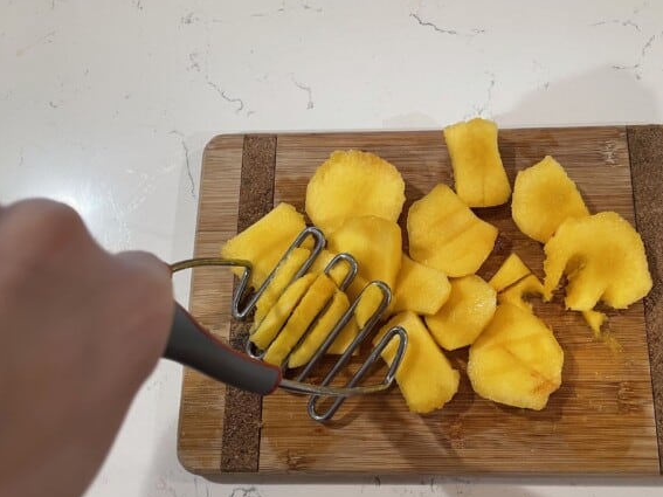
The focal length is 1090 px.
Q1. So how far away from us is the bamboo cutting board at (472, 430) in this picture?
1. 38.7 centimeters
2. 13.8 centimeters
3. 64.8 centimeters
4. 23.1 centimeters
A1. 3. 64.8 centimeters

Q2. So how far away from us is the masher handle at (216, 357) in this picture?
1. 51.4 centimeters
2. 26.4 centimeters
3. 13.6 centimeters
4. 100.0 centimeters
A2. 1. 51.4 centimeters

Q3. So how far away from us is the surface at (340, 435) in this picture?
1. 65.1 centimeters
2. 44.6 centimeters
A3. 1. 65.1 centimeters

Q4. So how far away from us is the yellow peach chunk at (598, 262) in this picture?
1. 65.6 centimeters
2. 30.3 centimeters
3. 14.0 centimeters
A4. 1. 65.6 centimeters

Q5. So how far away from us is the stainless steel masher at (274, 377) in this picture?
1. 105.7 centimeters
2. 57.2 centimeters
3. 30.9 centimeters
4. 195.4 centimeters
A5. 2. 57.2 centimeters

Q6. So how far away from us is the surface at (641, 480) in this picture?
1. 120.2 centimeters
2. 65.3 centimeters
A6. 2. 65.3 centimeters

